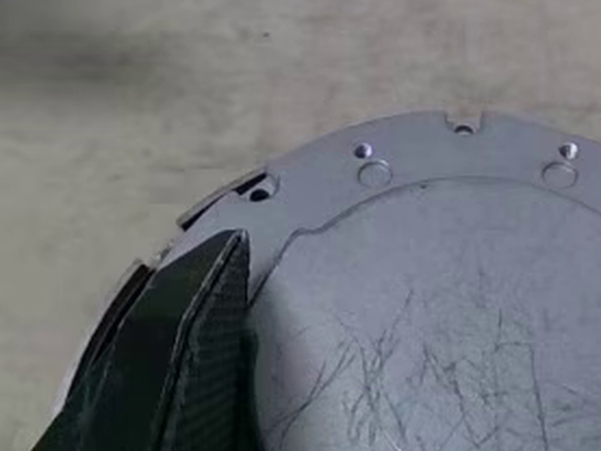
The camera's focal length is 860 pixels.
which of the spot at pixel [413, 116] and the lid at [469, 374] does the camera see from farther away
Answer:
The spot at pixel [413, 116]
What's the z-distance of the spot at pixel [213, 246] from the camera? In centimeters, please.
Answer:
10.4 centimetres
If I'm looking through this camera, how far away is the spot at pixel [517, 378]? In centimeters, please.
Answer:
9.6 centimetres
What's the z-distance of the spot at pixel [3, 406] from the camera? In centimeters, please.
Answer:
13.0 centimetres
What is the direct line distance between the spot at pixel [3, 406] and the lid at [469, 374]? In centimeters, please.
Answer:
7.0 centimetres
